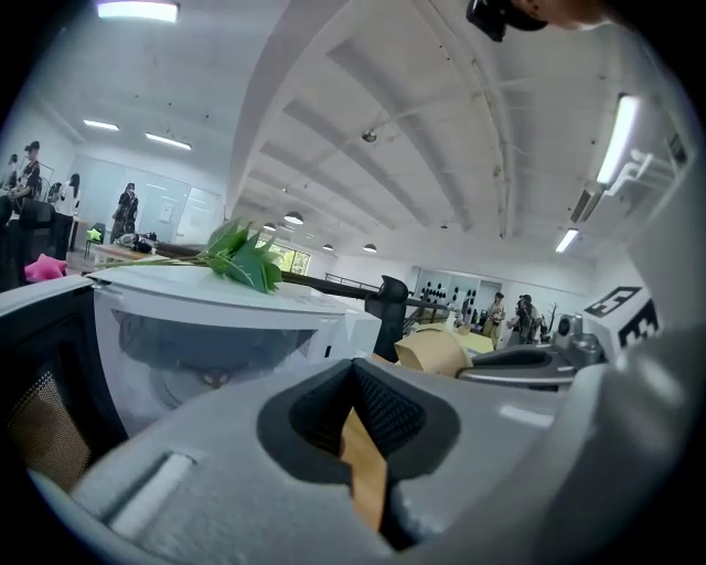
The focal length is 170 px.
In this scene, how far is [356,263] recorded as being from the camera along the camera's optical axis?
595.7 centimetres

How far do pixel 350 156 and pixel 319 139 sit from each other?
0.71 m

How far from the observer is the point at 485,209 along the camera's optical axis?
130.24 inches

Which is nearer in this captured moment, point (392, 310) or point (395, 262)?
point (392, 310)

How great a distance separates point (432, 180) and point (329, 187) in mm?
2627

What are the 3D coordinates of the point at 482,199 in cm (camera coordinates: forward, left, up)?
(304.1, -299.0, 179.7)

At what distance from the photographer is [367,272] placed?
230.86 inches

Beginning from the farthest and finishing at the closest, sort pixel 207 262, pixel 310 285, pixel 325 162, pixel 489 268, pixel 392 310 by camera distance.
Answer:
1. pixel 489 268
2. pixel 325 162
3. pixel 392 310
4. pixel 310 285
5. pixel 207 262

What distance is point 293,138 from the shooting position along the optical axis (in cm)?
274.5

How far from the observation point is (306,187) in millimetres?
4385

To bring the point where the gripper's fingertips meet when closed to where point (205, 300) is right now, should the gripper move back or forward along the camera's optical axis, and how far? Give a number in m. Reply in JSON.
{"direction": "forward", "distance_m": 0.034}

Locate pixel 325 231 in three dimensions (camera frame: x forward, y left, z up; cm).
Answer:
(581.1, 93.0, 166.2)

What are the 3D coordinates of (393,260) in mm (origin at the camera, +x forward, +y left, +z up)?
(5726, -1445, 581)

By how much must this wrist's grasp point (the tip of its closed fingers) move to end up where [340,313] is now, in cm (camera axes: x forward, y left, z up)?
(16.9, 2.8, -0.9)

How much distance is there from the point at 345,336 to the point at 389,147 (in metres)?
3.53

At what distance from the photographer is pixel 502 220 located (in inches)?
122.12

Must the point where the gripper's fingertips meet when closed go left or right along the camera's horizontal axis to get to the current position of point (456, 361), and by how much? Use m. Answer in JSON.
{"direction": "right", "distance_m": 0.089}

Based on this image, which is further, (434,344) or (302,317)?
(302,317)

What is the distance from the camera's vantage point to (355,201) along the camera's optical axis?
4803mm

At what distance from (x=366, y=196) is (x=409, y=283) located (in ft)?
10.32

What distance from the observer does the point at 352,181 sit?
4.03 m

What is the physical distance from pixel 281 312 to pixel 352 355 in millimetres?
147

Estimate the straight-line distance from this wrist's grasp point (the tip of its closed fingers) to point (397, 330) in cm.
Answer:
126.0

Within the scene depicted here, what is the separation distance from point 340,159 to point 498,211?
12.270ft

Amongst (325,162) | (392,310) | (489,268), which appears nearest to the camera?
(392,310)

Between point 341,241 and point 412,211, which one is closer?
point 412,211

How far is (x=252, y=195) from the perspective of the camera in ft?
15.48
